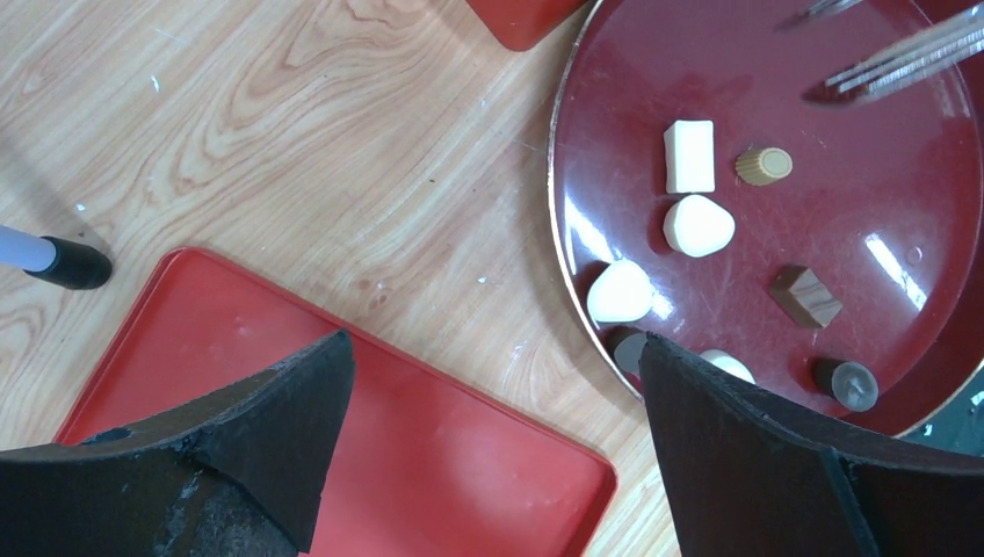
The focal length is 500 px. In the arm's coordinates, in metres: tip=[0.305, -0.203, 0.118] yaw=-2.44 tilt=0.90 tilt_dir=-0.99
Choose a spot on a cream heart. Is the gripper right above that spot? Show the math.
Cream heart: pixel (620, 295)
Spot straight below the gripper: (462, 317)
Gap right in the picture ≈ 0.075 m
Gap up in the picture ≈ 0.013 m
Picture right, in the arm's axes = (cos(yaw), sin(yaw)) = (cos(-2.44), sin(-2.44)) = (-0.764, -0.645)
Picture up, in the arm's axes = (-sin(yaw), cos(yaw)) = (0.645, -0.764)
Move = gap right × picture right + gap up × picture up = 0.075 × (-0.764, -0.645) + 0.013 × (0.645, -0.764) = (-0.049, -0.058) m
Goal = tip + move = (0.305, -0.203) + (-0.049, -0.058) = (0.256, -0.261) m
Distance to move = √((-0.049)² + (-0.058)²) = 0.076 m
Lined up (within 0.02 m)? 0.076 ≥ 0.02, so no
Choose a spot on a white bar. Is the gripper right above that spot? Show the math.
White bar: pixel (26, 250)
Spot straight below the gripper: (462, 317)
Gap right in the picture ≈ -0.168 m
Gap up in the picture ≈ 0.027 m
Picture right, in the arm's axes = (cos(yaw), sin(yaw)) = (cos(-2.44), sin(-2.44)) = (-0.764, -0.645)
Picture up, in the arm's axes = (-sin(yaw), cos(yaw)) = (0.645, -0.764)
Move = gap right × picture right + gap up × picture up = -0.168 × (-0.764, -0.645) + 0.027 × (0.645, -0.764) = (0.146, 0.088) m
Goal = tip + move = (0.305, -0.203) + (0.146, 0.088) = (0.451, -0.115) m
Distance to move = √(0.146² + 0.088²) = 0.170 m
Lined up (within 0.02 m)? 0.170 ≥ 0.02, so no
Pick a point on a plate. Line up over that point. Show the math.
Plate: pixel (869, 217)
Spot straight below the gripper: (462, 317)
Gap right in the picture ≈ 0.241 m
Gap up in the picture ≈ 0.061 m
Picture right, in the arm's axes = (cos(yaw), sin(yaw)) = (cos(-2.44), sin(-2.44)) = (-0.764, -0.645)
Picture up, in the arm's axes = (-sin(yaw), cos(yaw)) = (0.645, -0.764)
Move = gap right × picture right + gap up × picture up = 0.241 × (-0.764, -0.645) + 0.061 × (0.645, -0.764) = (-0.145, -0.202) m
Goal = tip + move = (0.305, -0.203) + (-0.145, -0.202) = (0.160, -0.405) m
Distance to move = √((-0.145)² + (-0.202)²) = 0.249 m
Lined up already (within 0.02 m)? 0.249 ≥ 0.02, so no
